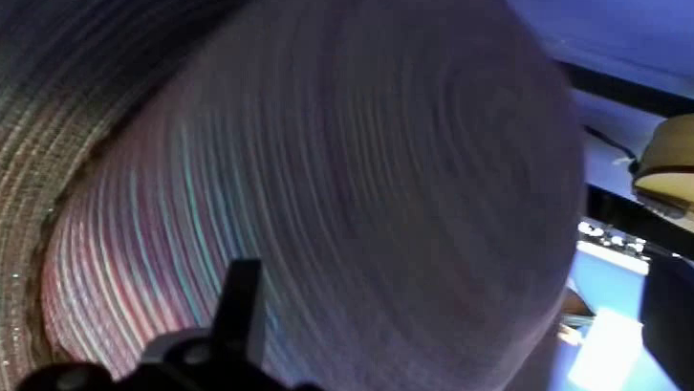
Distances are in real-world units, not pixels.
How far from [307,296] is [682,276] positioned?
8.3 cm

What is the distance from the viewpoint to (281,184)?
0.17m

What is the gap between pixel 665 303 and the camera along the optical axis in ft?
0.51

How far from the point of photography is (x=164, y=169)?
0.16 meters

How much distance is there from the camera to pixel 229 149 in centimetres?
16.3

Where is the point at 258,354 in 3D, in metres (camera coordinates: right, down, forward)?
(-0.017, 0.031, 0.137)

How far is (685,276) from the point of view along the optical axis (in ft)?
0.49

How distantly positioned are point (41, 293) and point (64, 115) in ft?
0.15

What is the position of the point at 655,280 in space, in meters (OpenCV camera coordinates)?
(0.069, 0.019, 0.161)

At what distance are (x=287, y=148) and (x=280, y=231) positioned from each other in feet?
0.07

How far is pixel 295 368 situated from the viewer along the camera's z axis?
17.0 cm

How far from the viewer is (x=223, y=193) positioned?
6.42 inches

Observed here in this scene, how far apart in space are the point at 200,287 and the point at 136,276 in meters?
0.02

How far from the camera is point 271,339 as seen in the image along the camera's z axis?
16.6 centimetres
